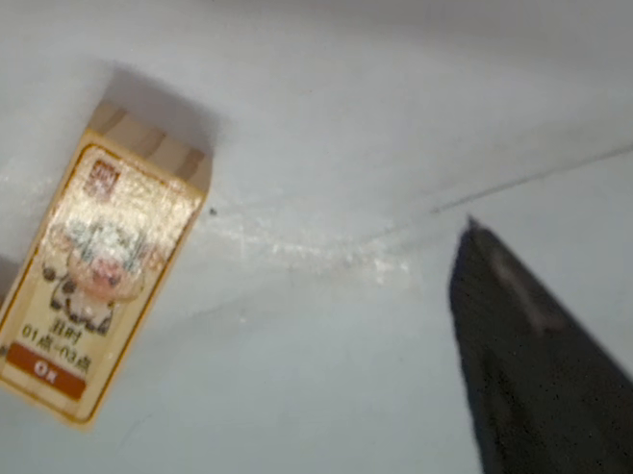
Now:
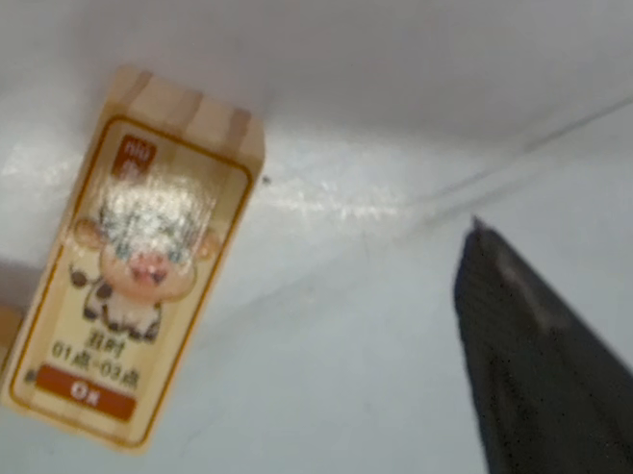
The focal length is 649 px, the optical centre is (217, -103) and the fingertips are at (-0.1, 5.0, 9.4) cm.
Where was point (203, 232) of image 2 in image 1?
[152, 247]
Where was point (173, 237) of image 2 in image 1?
[128, 248]
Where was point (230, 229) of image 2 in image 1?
[175, 247]
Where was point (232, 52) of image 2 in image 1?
[192, 100]
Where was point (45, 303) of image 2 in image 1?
[20, 291]
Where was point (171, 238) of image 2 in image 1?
[126, 249]
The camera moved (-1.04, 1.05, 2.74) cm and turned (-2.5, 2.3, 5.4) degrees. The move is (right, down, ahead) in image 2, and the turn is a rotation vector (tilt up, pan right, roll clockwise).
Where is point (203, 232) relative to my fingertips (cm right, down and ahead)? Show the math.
Same point in image 1: (152, 247)
Lens distortion: small, but non-square pixels can throw off triangulation
Depth: about 11.2 cm
Right of the camera: about -0.2 cm
Down from the camera: about 5.4 cm
Offset = (right, down, depth) - fingertips = (-0.2, 5.4, 11.2) - (-0.1, 5.0, 9.4) = (-0.1, 0.4, 1.8) cm
Between the fingers? maybe
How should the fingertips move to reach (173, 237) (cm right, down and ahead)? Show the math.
Same point in image 1: (128, 248)
Lens distortion: small
Corrected for the turn = (128, 248) rotated by (2.5, -2.3, -5.4) degrees = (135, 222)
Disparity in x = 135 - 173 = -38 px
Pixels from centre = 135 - 217 = -82 px
Depth = (focal length * move right - pixels from centre * move ahead) / disparity = (649 * (-1.04) - (-82) * 2.74) / (-38) = (-674.96 - (-224.68)) / (-38) = -450.28 / (-38) = 11.8 cm
Right of the camera: about -0.8 cm
Down from the camera: about 5.8 cm
Offset = (right, down, depth) - fingertips = (-0.8, 5.8, 11.8) - (-0.1, 5.0, 9.4) = (-0.7, 0.8, 2.4) cm
Between the fingers? no
